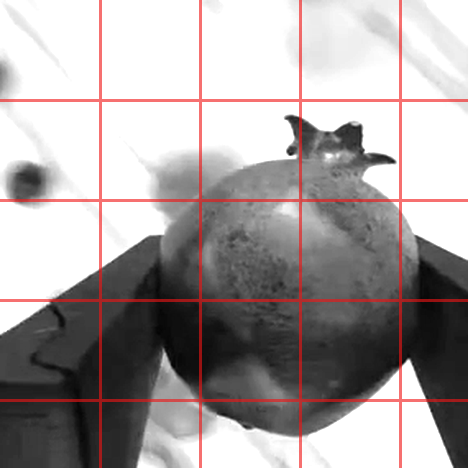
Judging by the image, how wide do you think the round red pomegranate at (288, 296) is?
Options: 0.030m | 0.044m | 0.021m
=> 0.044m
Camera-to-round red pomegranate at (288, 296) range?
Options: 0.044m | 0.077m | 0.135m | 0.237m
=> 0.077m
